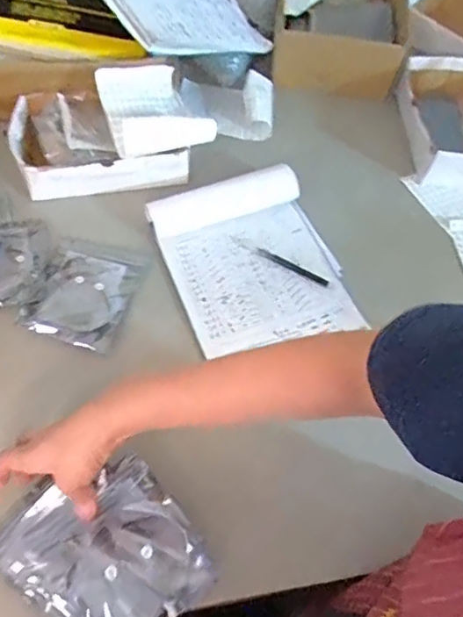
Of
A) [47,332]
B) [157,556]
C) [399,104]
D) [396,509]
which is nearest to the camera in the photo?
[157,556]

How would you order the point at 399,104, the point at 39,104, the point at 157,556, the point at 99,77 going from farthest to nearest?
the point at 399,104
the point at 39,104
the point at 99,77
the point at 157,556

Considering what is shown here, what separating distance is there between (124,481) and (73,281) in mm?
272

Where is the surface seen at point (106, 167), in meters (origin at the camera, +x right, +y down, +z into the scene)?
(-0.174, -0.197, 0.731)

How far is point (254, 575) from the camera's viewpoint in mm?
599

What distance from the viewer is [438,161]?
82.0cm

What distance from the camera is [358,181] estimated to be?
0.784m

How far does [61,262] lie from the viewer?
27.61 inches

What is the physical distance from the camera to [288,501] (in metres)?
0.613

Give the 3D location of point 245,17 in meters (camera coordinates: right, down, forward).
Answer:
(0.025, -0.511, 0.918)

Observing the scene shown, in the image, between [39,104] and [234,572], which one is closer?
[234,572]

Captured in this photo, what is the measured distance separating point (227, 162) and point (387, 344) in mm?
523

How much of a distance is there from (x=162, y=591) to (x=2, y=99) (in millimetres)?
739

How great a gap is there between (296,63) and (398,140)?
0.216 m

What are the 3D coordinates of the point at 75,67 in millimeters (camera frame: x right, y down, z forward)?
(-237, -366, 786)

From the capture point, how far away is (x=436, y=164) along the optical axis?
0.825 metres

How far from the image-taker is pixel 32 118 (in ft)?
2.647

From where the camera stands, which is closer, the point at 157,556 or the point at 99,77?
the point at 157,556

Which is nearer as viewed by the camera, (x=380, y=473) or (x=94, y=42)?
(x=380, y=473)

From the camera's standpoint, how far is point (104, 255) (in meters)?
0.716

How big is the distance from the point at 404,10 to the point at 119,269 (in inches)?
28.71

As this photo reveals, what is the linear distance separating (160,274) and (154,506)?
296 millimetres

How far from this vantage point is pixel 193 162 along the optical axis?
828 mm
